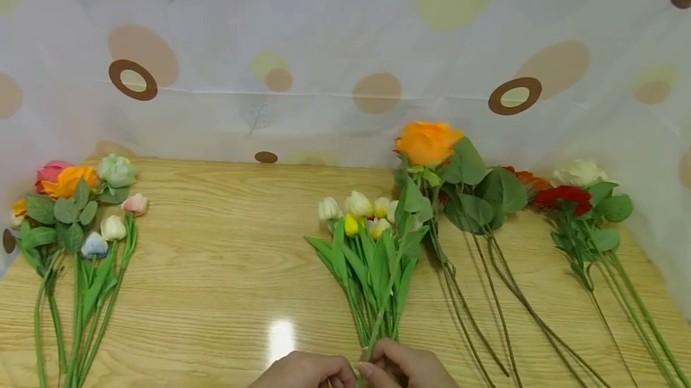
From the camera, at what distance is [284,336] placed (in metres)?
0.461

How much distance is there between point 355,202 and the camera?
1.671 feet

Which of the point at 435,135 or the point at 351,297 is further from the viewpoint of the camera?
the point at 351,297

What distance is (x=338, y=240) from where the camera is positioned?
1.702 feet

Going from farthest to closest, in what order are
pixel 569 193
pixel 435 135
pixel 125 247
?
pixel 569 193 > pixel 125 247 > pixel 435 135

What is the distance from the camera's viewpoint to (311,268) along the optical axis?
21.38 inches

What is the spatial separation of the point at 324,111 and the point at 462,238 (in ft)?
1.066

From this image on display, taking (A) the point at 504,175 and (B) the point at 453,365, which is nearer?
(B) the point at 453,365

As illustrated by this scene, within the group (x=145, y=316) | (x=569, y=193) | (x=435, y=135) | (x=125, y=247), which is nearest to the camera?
(x=435, y=135)

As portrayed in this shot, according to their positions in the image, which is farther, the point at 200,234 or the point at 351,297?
the point at 200,234

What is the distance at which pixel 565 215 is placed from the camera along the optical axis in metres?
0.600

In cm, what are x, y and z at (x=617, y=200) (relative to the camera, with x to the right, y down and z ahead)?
(43.2, 1.3, 61.0)

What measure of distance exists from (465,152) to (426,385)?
0.410 meters

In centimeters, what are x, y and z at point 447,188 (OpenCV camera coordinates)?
(16.4, -0.9, 59.2)

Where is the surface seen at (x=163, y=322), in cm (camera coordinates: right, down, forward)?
(-25.2, 19.9, 45.8)

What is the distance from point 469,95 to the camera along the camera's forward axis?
1.861 ft

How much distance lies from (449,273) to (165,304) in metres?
0.412

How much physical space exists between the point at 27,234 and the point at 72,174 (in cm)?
12.1

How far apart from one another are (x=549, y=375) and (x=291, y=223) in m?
0.419

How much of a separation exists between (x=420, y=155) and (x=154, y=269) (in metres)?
0.428

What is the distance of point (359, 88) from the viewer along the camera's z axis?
1.772 ft

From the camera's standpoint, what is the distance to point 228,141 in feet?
2.024

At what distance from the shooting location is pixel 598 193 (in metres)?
0.616
